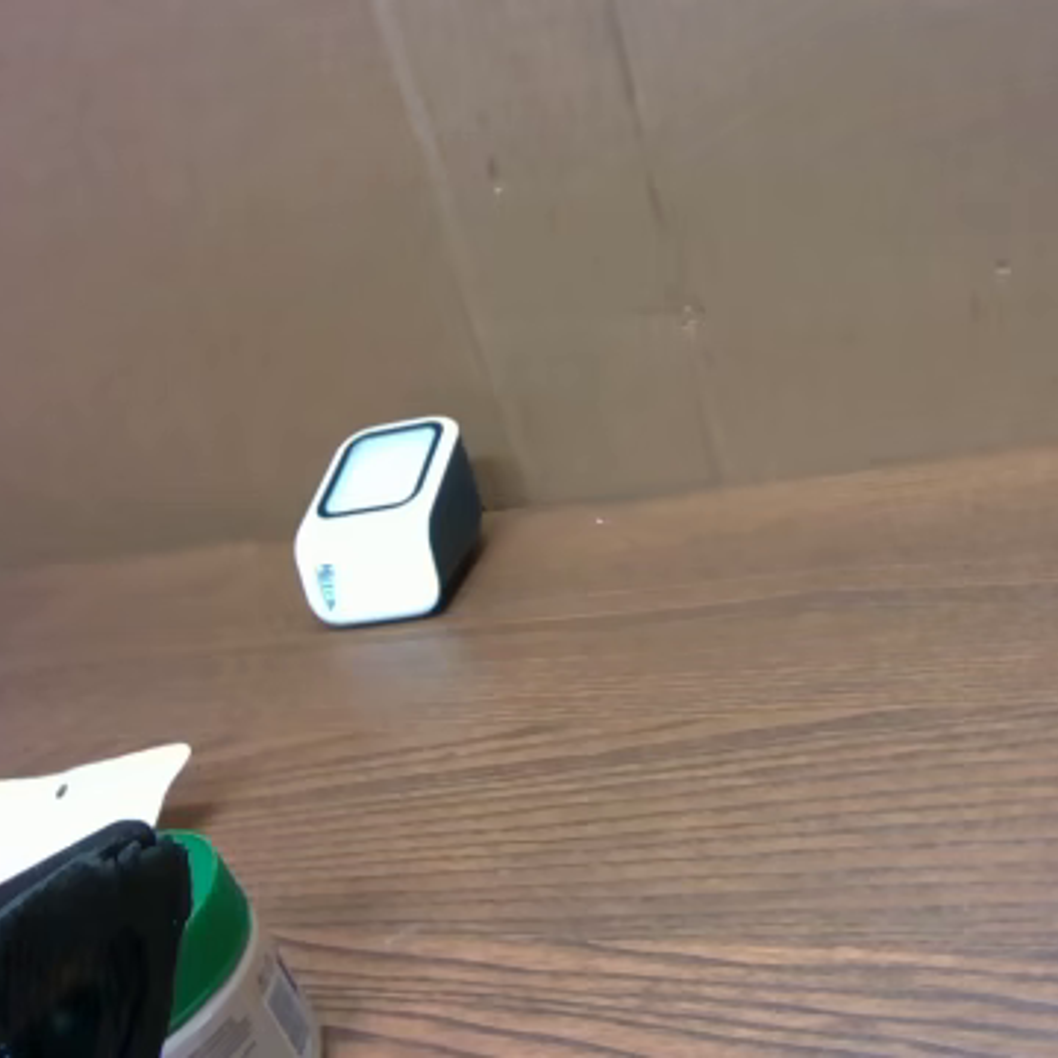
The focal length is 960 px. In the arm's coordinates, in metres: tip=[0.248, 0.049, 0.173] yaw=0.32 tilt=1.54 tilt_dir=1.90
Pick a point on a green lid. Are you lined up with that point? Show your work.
Green lid: at (216, 938)
Where the gripper would land if lowered straight down: below the picture
Gap right in the picture ~ -0.157 m
Gap up in the picture ~ 0.115 m
Picture right, in the arm's axes = (cos(yaw), sin(yaw)) = (cos(0.32), sin(0.32)) = (0.949, 0.315)
Picture up, in the arm's axes = (-sin(yaw), cos(yaw)) = (-0.315, 0.949)
Move = gap right * picture right + gap up * picture up = -0.157 * (0.949, 0.315) + 0.115 * (-0.315, 0.949) = (-0.185, 0.060) m
Goal = tip + move = (0.248, 0.049) + (-0.185, 0.060) = (0.063, 0.109) m
Length of the move = sqrt((-0.185)**2 + 0.060**2) = 0.194 m
Lined up (within 0.02 m)? 0.194 >= 0.02, so no
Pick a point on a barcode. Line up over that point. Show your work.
Barcode: at (286, 1009)
Where the gripper would land if lowered straight down: below the picture
Gap right in the picture ~ -0.157 m
Gap up in the picture ~ 0.124 m
Picture right, in the arm's axes = (cos(yaw), sin(yaw)) = (cos(0.32), sin(0.32)) = (0.949, 0.315)
Picture up, in the arm's axes = (-sin(yaw), cos(yaw)) = (-0.315, 0.949)
Move = gap right * picture right + gap up * picture up = -0.157 * (0.949, 0.315) + 0.124 * (-0.315, 0.949) = (-0.188, 0.068) m
Goal = tip + move = (0.248, 0.049) + (-0.188, 0.068) = (0.060, 0.117) m
Length of the move = sqrt((-0.188)**2 + 0.068**2) = 0.200 m
Lined up already (within 0.02 m)? 0.200 >= 0.02, so no
